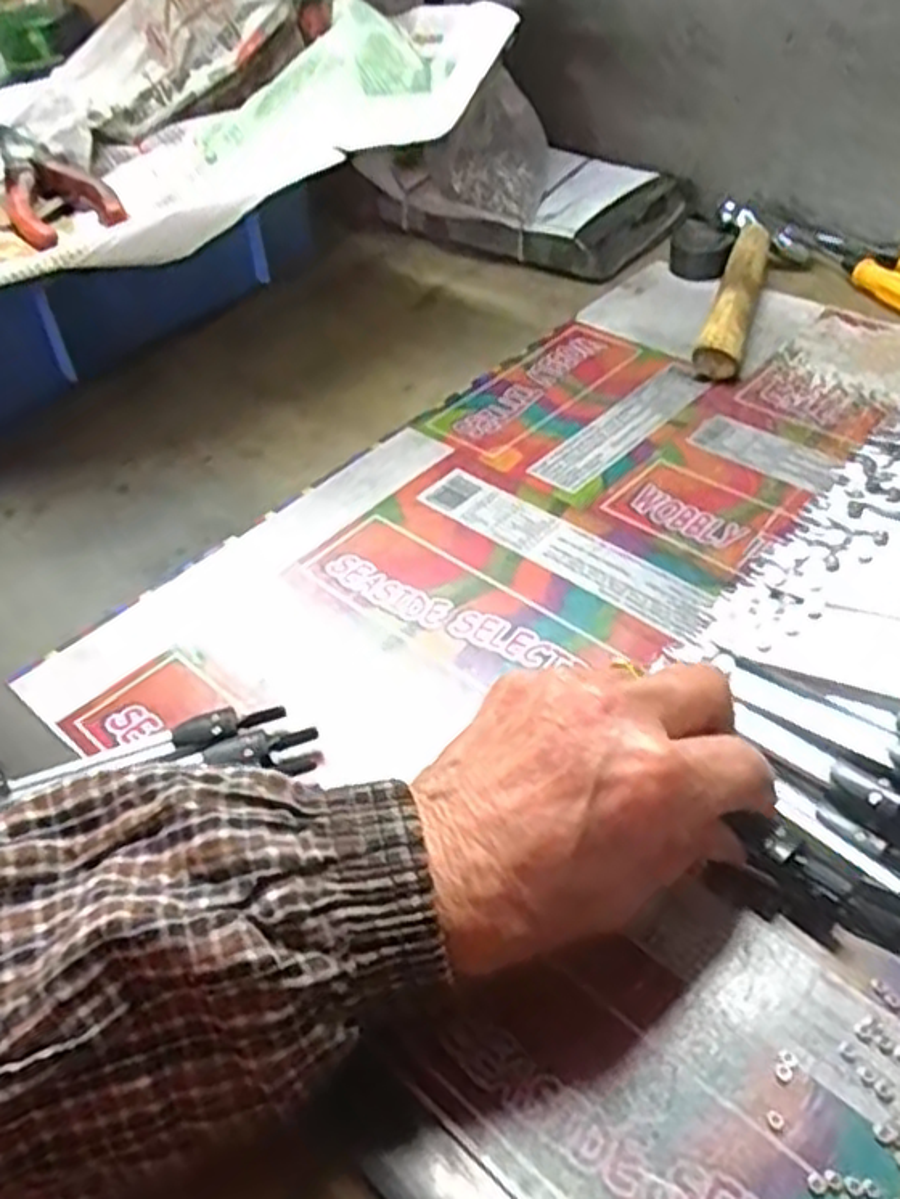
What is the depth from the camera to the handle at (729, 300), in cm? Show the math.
Edges: (754, 219), (708, 380)
Physical size across the view ≈ 9.4 cm
Apparent size = sqrt((754 - 708)^2 + (380 - 219)^2) = 167 px
Focal length ≈ 950 px
Depth = focal length * physical size / apparent size = 950 * 9.4 / 167 = 53.5 cm
